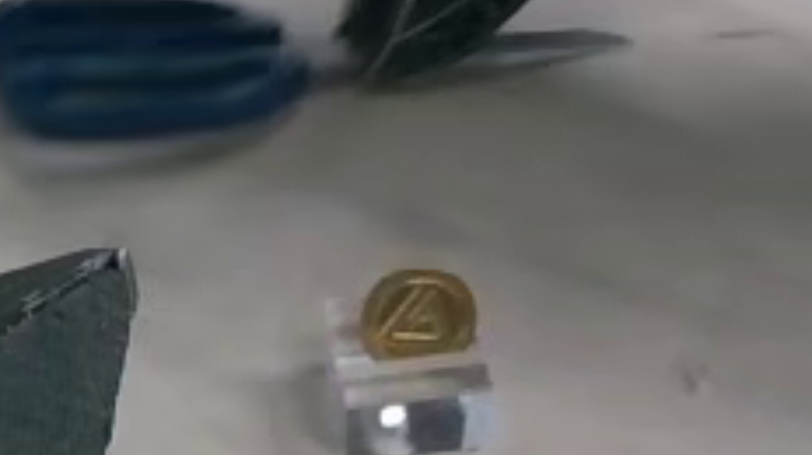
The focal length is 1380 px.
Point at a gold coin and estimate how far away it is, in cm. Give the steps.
Position in the image: (418, 316)
Endpoints: (362, 315), (474, 315)
Size in pixels = 474 − 362 = 112 px
Actual size ≈ 2.2 cm
Depth = focal length × actual size ÷ size in pixels = 1380 × 2.2 ÷ 112 = 27.1 cm
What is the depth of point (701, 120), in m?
0.368
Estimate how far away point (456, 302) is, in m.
0.277
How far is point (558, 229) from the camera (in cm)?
32.8
